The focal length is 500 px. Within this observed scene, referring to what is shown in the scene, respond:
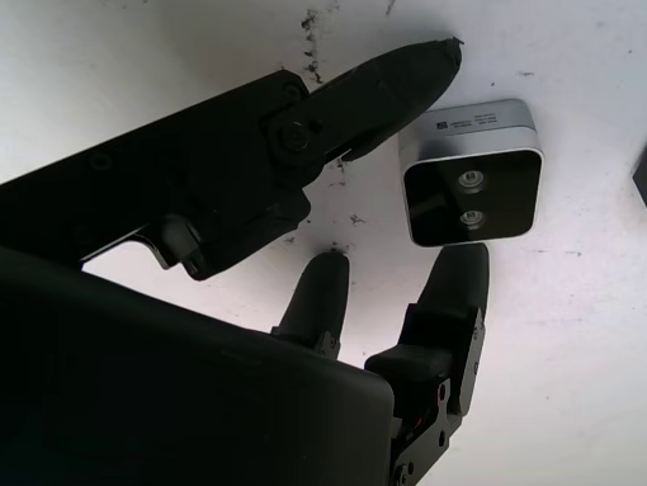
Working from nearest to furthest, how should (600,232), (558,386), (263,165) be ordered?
(263,165) < (600,232) < (558,386)

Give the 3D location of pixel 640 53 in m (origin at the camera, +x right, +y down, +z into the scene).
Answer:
(0.091, -0.054, 0.138)

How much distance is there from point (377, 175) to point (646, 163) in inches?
3.57

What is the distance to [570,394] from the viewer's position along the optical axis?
333mm

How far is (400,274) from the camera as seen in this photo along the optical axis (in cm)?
22.9

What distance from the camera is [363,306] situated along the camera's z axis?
0.828 feet

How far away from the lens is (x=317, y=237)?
211mm

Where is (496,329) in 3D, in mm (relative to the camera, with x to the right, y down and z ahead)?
(95, 47, 266)

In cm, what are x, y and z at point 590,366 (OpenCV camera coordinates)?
(16.6, 7.7, 29.8)

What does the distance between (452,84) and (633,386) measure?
11.07 inches

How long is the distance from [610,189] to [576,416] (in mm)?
256

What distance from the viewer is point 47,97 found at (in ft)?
0.531

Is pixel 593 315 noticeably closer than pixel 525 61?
No

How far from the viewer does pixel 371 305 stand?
25.1cm

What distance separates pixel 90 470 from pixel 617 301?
0.254 meters

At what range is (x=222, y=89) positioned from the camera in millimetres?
156

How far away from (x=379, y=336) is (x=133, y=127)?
0.168 meters

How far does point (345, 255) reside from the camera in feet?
0.700

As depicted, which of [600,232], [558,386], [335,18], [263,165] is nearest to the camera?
[263,165]

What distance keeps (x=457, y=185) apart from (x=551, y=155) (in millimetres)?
42

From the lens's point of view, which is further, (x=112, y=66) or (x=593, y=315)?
(x=593, y=315)

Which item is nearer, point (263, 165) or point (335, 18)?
point (263, 165)

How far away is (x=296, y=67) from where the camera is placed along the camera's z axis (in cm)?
14.9
